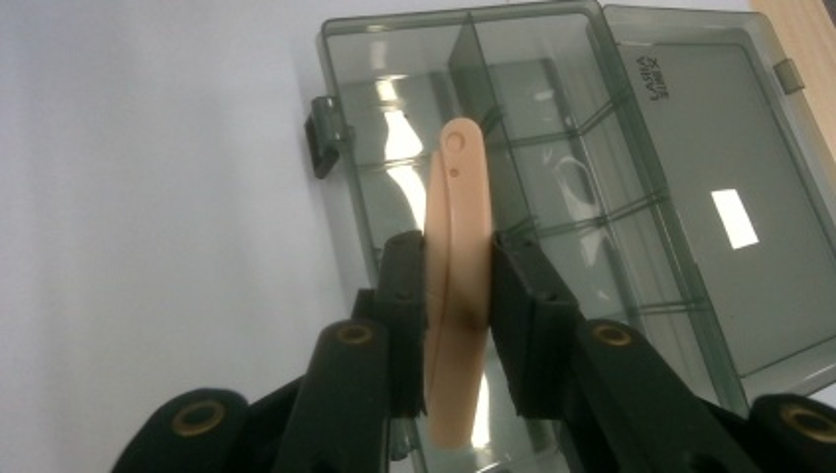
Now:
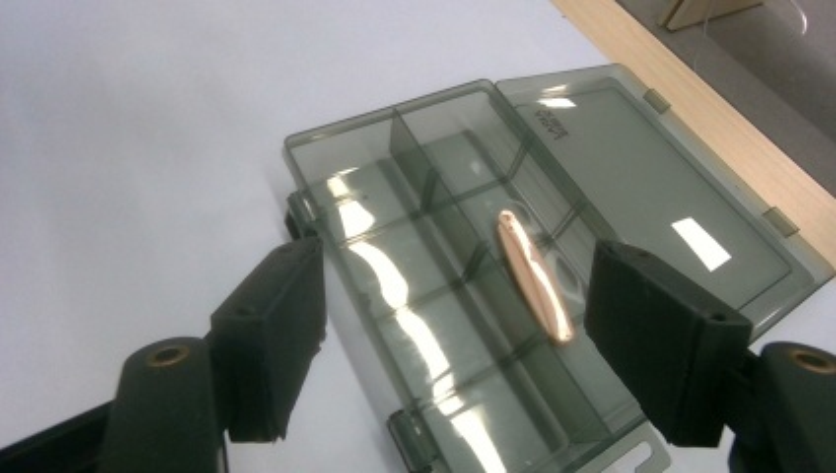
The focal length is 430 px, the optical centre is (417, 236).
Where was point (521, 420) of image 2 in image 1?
[513, 411]
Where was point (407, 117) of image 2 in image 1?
[481, 27]
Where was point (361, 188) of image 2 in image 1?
[404, 104]
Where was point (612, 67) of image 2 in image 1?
[748, 17]
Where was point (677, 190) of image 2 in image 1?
[769, 196]
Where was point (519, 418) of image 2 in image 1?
[511, 409]
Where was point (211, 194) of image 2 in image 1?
[226, 67]
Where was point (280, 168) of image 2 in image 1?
[312, 58]
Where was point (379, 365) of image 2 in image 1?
hidden
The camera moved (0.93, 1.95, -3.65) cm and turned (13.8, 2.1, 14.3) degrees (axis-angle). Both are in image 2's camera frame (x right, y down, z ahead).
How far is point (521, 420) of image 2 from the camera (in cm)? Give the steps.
Same point in image 1: (513, 411)
Lens distortion: small
Without the rotation = (513, 411) rotated by (-13.8, -2.1, -14.3) degrees = (567, 511)
Shift in y = 511 - 420 = 91 px
Pixels from centre = 511 - 236 = 275 px
Depth = (focal length * move down - pixels from centre * move ahead) / shift = (430 * 1.95 - 275 * (-3.65)) / 91 = (838.5 - (-1003.75)) / 91 = 1842.25 / 91 = 20.2 cm
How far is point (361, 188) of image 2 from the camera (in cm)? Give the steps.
Same point in image 1: (404, 104)
Lens distortion: small
Without the rotation = (404, 104) rotated by (-13.8, -2.1, -14.3) degrees = (371, 219)
Shift in y = 219 - 188 = 31 px
Pixels from centre = 219 - 236 = -17 px
Depth = (focal length * move down - pixels from centre * move ahead) / shift = (430 * 1.95 - (-17) * (-3.65)) / 31 = (838.5 - 62.05) / 31 = 776.45 / 31 = 25.0 cm
